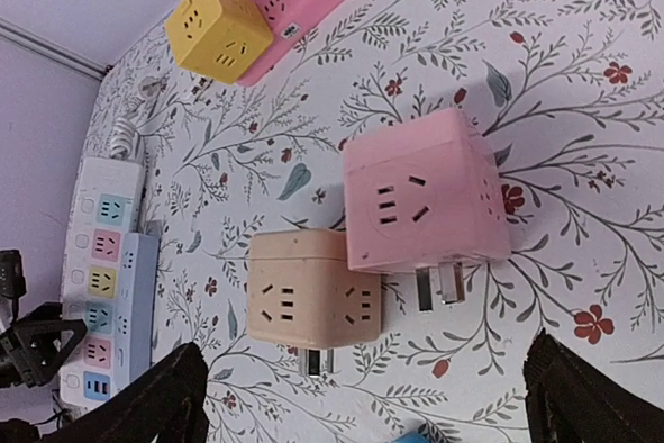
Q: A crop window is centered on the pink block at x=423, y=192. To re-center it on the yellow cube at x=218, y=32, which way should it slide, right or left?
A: left
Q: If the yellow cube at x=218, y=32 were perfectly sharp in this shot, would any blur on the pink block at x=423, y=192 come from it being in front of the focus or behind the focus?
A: in front of the focus
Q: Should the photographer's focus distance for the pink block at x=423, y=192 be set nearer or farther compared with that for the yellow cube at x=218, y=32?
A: nearer
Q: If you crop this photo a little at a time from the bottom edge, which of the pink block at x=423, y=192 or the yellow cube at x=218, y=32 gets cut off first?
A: the pink block
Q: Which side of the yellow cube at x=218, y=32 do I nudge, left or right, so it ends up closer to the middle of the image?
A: left
